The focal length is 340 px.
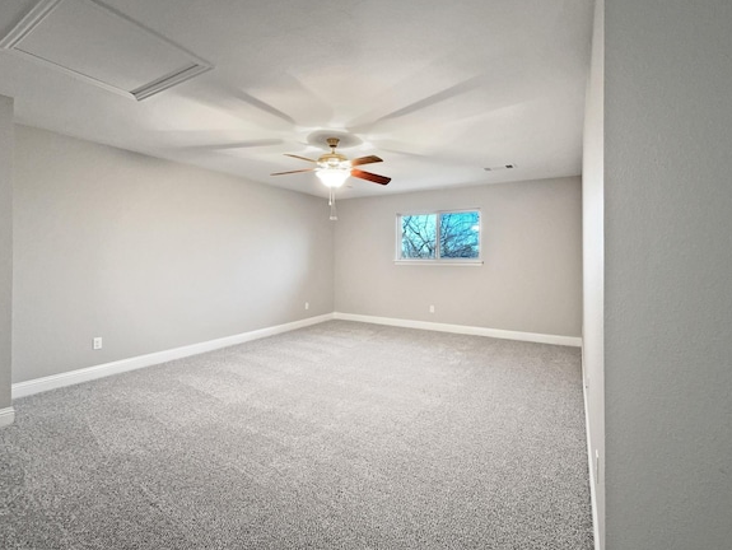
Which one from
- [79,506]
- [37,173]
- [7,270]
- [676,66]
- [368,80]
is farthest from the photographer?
[37,173]

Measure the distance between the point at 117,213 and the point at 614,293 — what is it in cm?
437

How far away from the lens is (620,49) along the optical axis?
1040 mm

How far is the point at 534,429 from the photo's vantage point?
2.46 m

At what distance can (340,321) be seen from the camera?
6579 millimetres

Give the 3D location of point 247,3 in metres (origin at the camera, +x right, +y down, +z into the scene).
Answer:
(-0.53, -1.22, 1.52)

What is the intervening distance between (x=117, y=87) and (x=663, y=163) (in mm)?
2994

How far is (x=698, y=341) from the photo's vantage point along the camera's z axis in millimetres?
991

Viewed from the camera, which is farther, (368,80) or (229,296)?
(229,296)

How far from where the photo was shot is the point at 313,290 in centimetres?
638

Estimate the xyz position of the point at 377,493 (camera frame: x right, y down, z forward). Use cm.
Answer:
(6, 114, 180)

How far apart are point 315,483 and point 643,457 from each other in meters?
1.52

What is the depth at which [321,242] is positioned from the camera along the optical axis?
652cm

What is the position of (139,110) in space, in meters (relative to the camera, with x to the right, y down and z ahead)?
(-1.75, -1.28, 2.67)

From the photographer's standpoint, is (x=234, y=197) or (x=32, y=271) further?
(x=234, y=197)

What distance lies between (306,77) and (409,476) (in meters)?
2.46

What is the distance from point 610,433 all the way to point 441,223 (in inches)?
196

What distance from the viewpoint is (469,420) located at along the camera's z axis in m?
2.61

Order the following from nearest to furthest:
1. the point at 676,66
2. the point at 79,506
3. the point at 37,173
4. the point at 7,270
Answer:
the point at 676,66 < the point at 79,506 < the point at 7,270 < the point at 37,173

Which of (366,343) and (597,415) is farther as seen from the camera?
(366,343)

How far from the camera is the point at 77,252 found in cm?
341

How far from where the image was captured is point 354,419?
8.66 ft

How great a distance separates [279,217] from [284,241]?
1.33ft
